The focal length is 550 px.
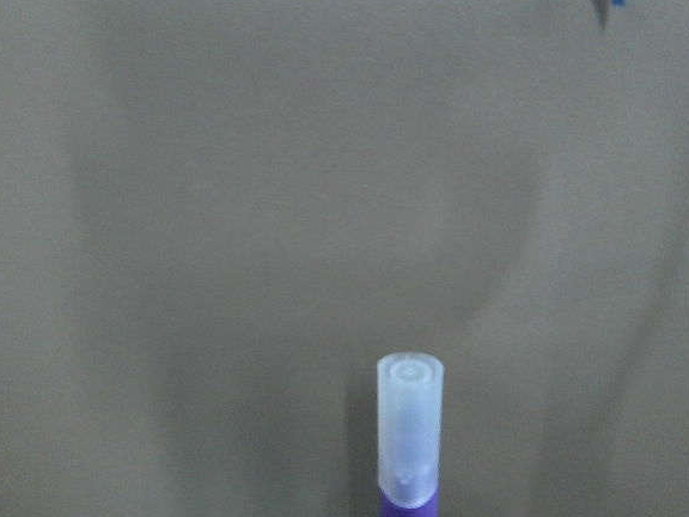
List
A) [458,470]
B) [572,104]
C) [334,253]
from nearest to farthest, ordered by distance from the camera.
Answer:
[572,104] → [334,253] → [458,470]

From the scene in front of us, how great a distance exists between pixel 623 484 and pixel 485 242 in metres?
0.103

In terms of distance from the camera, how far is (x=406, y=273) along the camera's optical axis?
169 millimetres

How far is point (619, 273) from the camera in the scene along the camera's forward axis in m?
0.163

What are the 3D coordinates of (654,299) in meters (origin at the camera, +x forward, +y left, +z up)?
(0.165, -0.094, -0.013)

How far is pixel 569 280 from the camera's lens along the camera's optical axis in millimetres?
165

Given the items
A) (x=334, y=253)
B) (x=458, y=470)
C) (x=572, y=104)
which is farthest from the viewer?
(x=458, y=470)

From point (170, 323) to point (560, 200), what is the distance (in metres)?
0.127

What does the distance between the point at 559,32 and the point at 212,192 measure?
0.105 metres

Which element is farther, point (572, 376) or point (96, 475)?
point (96, 475)

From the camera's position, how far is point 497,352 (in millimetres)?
175

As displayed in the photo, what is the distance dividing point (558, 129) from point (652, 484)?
12.9 centimetres

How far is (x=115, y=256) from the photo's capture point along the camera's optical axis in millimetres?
174

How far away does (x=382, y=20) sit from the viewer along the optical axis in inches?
5.67

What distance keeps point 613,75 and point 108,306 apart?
0.540 feet

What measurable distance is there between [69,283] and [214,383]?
5.6 centimetres

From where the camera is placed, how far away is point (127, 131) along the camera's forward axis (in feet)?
0.524

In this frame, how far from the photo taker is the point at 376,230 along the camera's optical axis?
0.540ft

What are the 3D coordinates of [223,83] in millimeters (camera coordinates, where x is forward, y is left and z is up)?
(153, 33, 48)

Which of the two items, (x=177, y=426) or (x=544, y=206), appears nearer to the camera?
(x=544, y=206)

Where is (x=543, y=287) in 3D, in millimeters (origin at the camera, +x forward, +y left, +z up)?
(167, -61, -9)

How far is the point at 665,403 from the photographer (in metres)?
0.178
